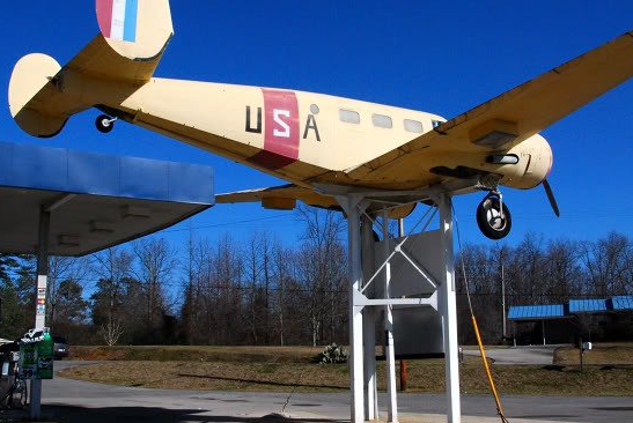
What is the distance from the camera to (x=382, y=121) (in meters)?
15.2

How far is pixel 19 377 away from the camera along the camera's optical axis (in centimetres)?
1850

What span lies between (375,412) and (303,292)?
209 ft

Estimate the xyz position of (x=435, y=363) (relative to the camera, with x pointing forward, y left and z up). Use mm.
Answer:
(39043, -6475, -8239)

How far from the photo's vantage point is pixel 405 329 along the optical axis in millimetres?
16239

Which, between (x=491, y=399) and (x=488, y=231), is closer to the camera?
(x=488, y=231)

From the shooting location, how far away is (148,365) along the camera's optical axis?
42157 millimetres

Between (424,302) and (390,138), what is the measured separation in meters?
3.53

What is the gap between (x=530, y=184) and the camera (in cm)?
1598

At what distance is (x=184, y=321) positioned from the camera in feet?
254

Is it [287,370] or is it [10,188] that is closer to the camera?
[10,188]

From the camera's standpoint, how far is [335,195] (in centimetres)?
1568

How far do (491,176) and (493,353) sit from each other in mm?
40352

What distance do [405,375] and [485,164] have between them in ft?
66.0

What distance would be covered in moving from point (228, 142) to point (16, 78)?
4.05 meters

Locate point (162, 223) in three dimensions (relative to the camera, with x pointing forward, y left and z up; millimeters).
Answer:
(20362, 4336, -334)

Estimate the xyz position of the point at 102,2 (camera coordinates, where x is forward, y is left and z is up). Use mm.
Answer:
(11189, 3355, 3277)

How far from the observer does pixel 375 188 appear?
1566 centimetres

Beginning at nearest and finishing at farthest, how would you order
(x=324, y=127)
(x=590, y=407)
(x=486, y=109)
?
(x=486, y=109) < (x=324, y=127) < (x=590, y=407)

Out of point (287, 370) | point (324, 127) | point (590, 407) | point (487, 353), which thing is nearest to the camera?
point (324, 127)

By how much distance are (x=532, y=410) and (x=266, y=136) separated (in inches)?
492

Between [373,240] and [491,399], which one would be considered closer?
[373,240]

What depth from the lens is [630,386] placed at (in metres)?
32.3
